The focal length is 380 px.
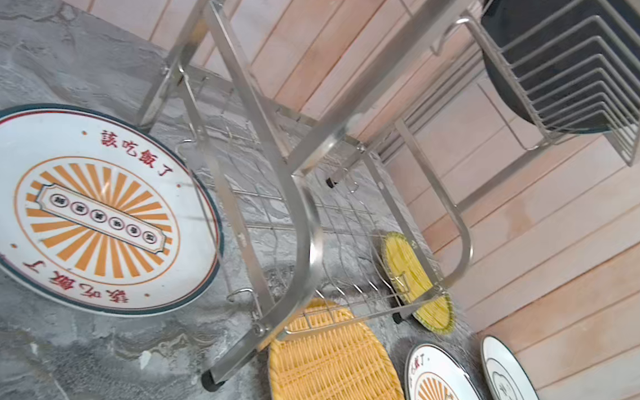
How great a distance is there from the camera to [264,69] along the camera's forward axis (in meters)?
0.642

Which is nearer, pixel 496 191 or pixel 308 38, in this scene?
pixel 308 38

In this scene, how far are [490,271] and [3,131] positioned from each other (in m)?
0.775

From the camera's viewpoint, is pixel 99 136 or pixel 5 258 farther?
pixel 99 136

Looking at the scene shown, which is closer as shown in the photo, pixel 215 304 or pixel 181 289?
pixel 181 289

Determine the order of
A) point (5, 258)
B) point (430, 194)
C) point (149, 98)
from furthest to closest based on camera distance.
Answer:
point (430, 194) > point (149, 98) > point (5, 258)

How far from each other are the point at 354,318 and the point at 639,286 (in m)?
0.552

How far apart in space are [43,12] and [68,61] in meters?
0.059

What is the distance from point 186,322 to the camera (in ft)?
0.998

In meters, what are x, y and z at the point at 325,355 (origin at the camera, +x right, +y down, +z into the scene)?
(0.006, 0.148, 0.370)

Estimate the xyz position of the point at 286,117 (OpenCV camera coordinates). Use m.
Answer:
(-0.053, -0.122, 0.652)

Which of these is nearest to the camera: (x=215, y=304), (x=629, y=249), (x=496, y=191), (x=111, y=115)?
(x=215, y=304)

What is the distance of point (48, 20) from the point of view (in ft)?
1.338

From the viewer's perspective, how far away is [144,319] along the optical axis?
283 millimetres

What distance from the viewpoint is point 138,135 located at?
14.69 inches

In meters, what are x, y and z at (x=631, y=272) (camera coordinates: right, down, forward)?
(0.549, 0.120, 0.616)

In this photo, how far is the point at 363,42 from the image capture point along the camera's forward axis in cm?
69.1

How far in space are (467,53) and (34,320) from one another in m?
0.841

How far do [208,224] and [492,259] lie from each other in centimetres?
62.8

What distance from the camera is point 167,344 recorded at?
283 millimetres

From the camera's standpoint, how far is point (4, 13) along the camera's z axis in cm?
37.6

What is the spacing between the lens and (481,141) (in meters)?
0.819

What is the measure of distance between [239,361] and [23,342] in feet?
0.406
